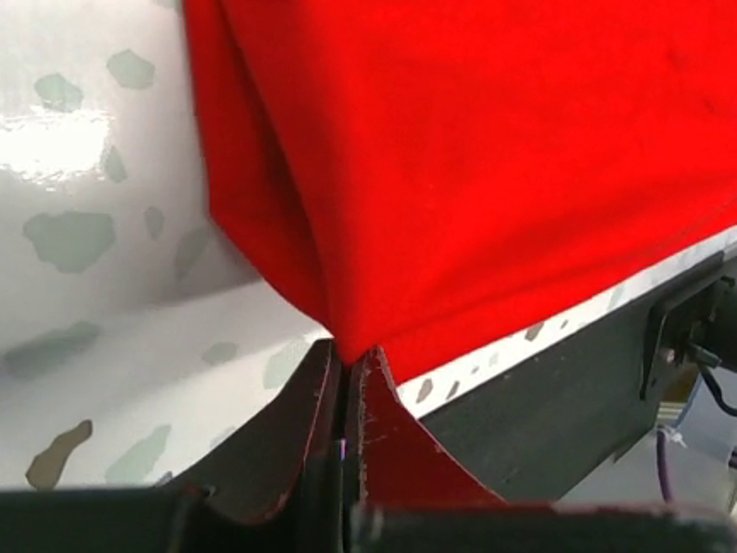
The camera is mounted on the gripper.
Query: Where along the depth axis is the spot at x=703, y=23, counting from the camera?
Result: 271 mm.
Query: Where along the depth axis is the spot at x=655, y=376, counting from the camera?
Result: 447 mm.
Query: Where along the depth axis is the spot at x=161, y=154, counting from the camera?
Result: 156 mm.
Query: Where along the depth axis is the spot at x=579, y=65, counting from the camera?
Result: 231 mm.
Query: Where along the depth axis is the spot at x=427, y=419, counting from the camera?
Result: 277 mm.
